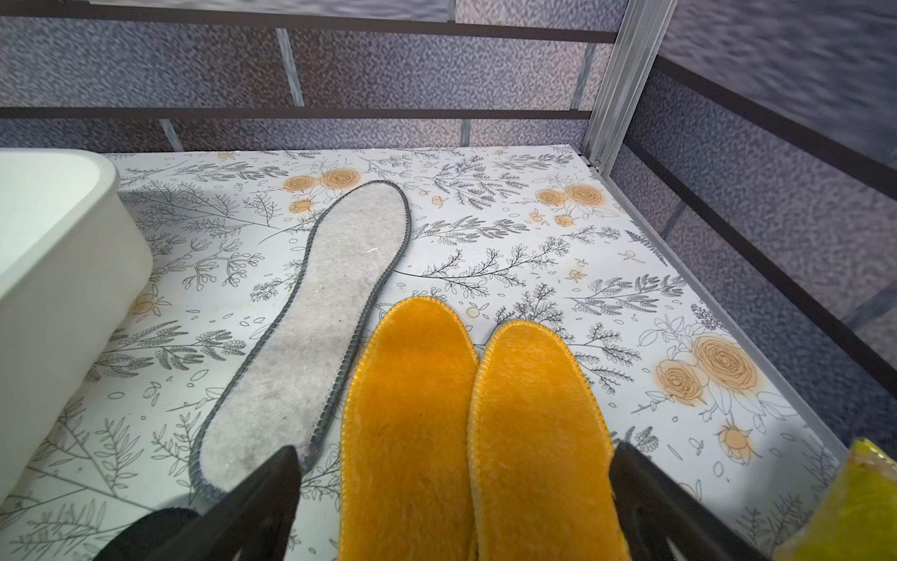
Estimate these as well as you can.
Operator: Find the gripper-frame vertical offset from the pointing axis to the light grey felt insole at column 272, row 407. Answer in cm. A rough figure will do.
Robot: The gripper should go 4cm down.
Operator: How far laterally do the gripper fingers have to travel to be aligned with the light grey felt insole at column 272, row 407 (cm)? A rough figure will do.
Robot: About 10cm to the left.
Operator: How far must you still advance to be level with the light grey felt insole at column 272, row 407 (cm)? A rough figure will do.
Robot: Close to 6cm.
